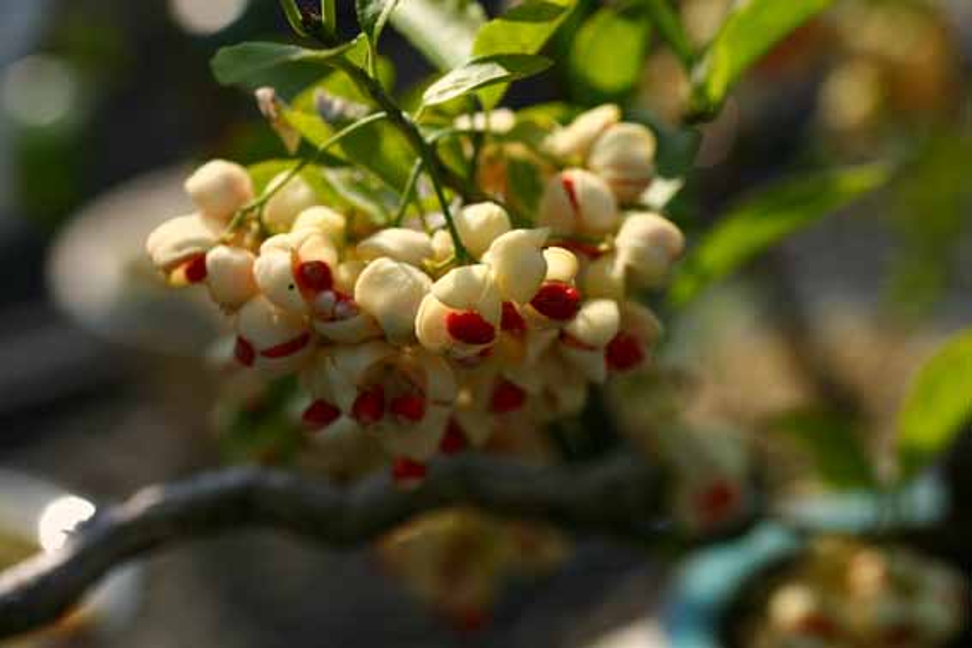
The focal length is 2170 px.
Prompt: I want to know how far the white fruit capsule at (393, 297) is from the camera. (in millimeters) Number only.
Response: 232

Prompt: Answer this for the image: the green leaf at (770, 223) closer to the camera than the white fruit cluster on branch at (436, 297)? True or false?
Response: False.

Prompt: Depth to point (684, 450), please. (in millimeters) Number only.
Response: 337

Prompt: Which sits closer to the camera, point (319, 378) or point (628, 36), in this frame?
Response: point (319, 378)

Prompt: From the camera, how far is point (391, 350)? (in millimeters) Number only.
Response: 240

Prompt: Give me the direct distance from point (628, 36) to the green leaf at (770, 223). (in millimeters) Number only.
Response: 36

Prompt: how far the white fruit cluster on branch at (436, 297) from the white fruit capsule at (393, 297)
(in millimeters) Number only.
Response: 5

